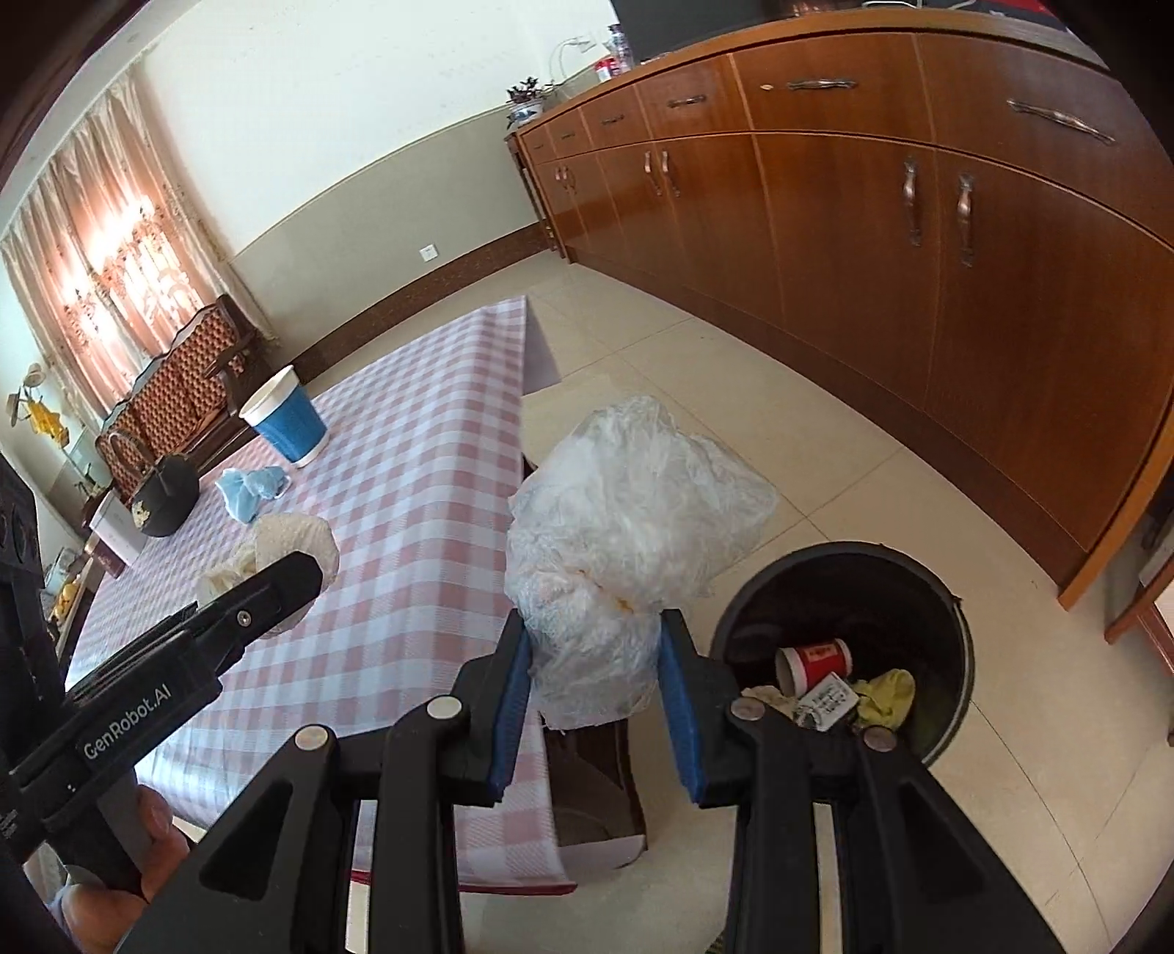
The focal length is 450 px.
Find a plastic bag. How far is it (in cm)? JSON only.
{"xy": [633, 511], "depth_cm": 10.7}
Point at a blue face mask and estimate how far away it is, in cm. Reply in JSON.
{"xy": [242, 488], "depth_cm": 33.7}
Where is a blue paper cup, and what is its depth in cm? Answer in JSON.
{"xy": [279, 412], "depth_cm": 33.4}
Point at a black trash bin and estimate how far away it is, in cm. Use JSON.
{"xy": [870, 597], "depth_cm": 40.3}
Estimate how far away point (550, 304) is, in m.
1.717
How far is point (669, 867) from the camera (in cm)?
42.1
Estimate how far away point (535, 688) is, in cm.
10.6
